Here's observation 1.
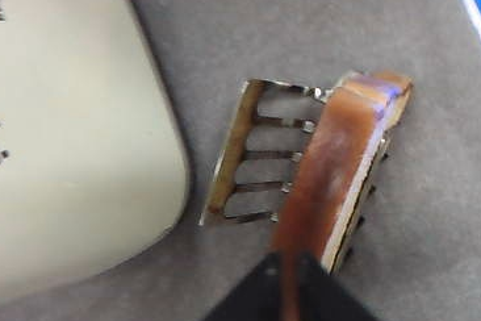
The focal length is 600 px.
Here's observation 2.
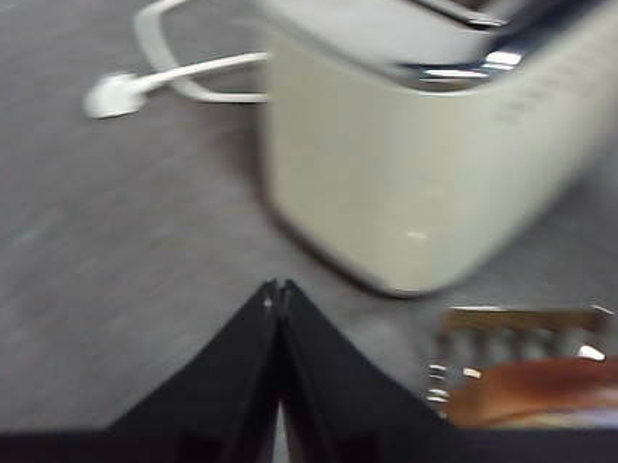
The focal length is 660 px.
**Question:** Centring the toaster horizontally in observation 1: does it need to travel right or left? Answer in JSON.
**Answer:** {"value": "right"}

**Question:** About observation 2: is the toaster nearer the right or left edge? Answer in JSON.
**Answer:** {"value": "right"}

